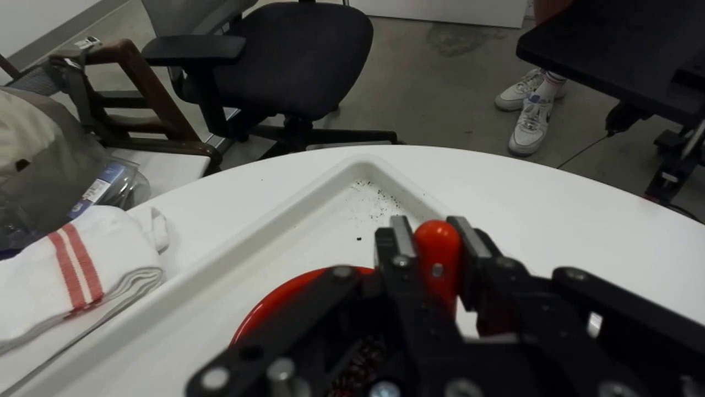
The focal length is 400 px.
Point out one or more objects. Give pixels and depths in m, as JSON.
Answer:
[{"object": "spoon", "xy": [437, 256], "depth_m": 0.150}]

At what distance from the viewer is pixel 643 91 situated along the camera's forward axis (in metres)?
0.401

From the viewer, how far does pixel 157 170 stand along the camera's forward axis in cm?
76.6

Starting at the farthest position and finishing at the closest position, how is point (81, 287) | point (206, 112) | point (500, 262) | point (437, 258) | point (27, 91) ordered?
point (206, 112) > point (27, 91) > point (81, 287) > point (437, 258) > point (500, 262)

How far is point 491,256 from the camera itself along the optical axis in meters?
0.134

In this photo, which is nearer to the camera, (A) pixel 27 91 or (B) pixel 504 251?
(B) pixel 504 251

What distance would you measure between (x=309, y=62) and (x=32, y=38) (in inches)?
89.89

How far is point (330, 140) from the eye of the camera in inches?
56.97

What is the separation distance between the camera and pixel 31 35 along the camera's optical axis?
93.78 inches

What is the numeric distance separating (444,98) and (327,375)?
1734 millimetres

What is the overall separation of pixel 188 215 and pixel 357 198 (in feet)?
0.642

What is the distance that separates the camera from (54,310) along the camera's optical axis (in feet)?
1.160

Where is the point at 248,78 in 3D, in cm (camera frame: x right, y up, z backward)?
(-27.2, 31.5, -106.3)

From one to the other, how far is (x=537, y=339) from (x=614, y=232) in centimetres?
34.4

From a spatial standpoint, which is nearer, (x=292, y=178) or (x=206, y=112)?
(x=292, y=178)

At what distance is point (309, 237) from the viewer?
1.350ft

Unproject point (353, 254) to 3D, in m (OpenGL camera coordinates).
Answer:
(0.002, -0.054, -0.390)

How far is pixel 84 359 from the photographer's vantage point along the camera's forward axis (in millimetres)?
334
